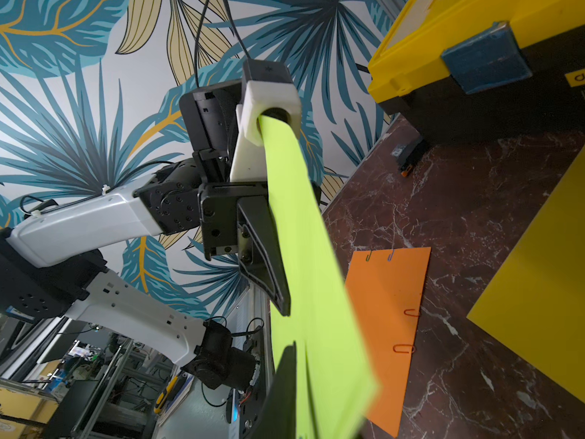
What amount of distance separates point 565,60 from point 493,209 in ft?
0.48

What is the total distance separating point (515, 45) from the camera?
0.667 ft

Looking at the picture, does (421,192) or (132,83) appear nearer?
(421,192)

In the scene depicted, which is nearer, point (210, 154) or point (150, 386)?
point (150, 386)

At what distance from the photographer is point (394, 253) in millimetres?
382

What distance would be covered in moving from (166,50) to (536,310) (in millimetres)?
735

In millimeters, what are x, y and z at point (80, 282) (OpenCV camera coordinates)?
(-300, 84, 364)

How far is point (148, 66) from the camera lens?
557 mm

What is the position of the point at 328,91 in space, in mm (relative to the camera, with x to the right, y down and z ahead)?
(95, -309, 630)

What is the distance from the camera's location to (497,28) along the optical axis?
203mm

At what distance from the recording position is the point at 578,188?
0.23 meters

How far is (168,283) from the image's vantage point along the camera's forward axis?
77.7 cm

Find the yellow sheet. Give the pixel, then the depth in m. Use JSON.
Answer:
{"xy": [584, 284], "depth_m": 0.196}

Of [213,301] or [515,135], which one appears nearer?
[515,135]

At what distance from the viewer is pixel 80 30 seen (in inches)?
20.33

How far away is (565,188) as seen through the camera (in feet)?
0.78

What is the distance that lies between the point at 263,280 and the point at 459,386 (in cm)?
12.9

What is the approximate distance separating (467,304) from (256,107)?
0.930 feet
